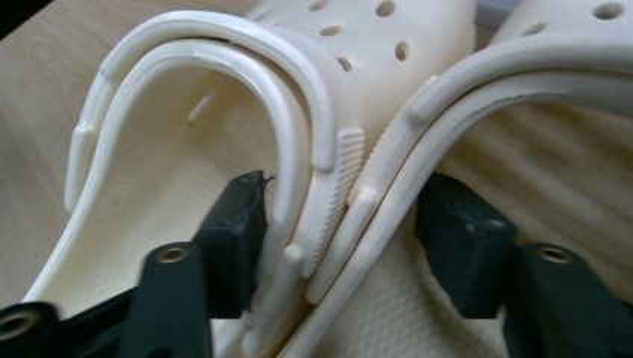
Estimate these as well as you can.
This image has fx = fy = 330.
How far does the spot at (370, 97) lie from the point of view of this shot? Roughly 8.7 centimetres.
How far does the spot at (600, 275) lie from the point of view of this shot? Roughly 12.3 centimetres.
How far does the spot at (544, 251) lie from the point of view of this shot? Roughly 6.6 centimetres.
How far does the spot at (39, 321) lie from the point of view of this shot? Roughly 5.4 centimetres.
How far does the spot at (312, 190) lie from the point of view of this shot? Roughly 8.0 centimetres.
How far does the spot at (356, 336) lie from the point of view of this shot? Roughly 13.4 centimetres.
